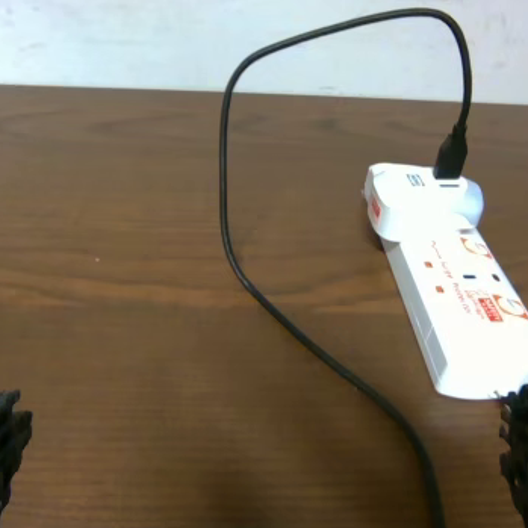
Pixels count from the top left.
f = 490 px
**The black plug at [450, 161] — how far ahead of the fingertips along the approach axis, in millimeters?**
234 mm from the fingertips.

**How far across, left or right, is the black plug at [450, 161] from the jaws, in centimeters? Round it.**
It's 12 cm right.

